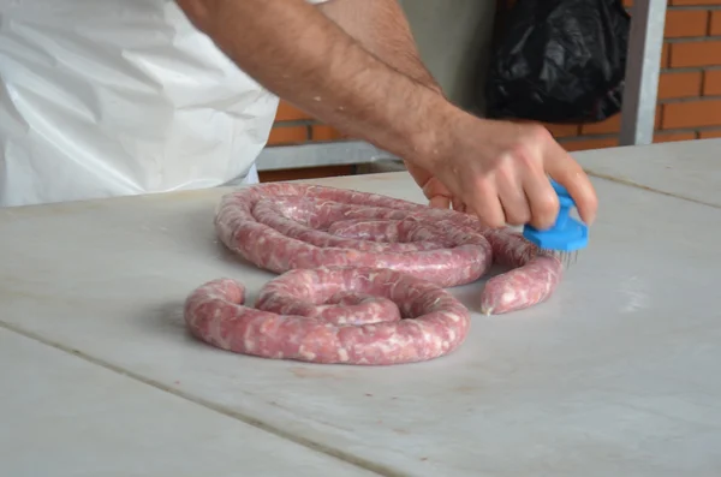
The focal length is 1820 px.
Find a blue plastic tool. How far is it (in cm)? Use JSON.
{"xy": [561, 231], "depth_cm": 167.9}
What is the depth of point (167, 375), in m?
1.509
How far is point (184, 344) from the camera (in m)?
1.577
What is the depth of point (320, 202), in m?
1.949
